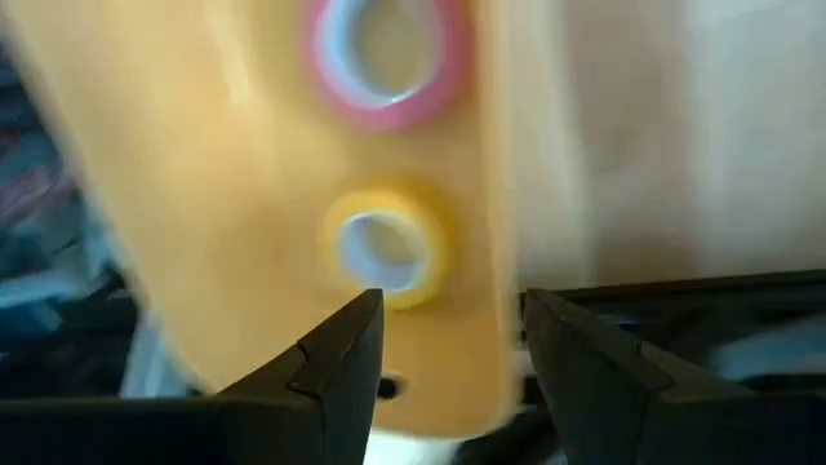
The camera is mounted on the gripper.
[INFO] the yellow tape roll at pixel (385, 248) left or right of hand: Left
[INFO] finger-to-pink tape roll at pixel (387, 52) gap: 116 millimetres
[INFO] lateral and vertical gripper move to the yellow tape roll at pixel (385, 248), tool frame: Left 29 millimetres, down 26 millimetres
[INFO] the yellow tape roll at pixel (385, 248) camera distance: 211 millimetres
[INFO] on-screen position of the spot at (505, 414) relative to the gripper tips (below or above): Below
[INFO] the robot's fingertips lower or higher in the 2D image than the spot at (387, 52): Lower
